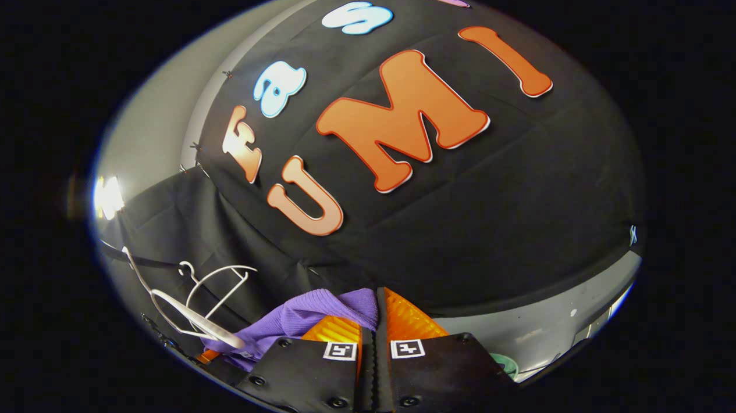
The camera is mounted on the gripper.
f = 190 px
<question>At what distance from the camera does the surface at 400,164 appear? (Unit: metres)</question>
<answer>0.488 m</answer>
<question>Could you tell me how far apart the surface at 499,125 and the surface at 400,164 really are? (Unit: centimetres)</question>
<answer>30.5 cm</answer>
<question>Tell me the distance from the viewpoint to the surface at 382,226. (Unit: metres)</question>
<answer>0.633 m</answer>
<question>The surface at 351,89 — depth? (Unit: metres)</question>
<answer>0.419 m</answer>
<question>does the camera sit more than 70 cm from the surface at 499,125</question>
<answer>no</answer>
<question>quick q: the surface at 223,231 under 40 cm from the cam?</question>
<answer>no</answer>
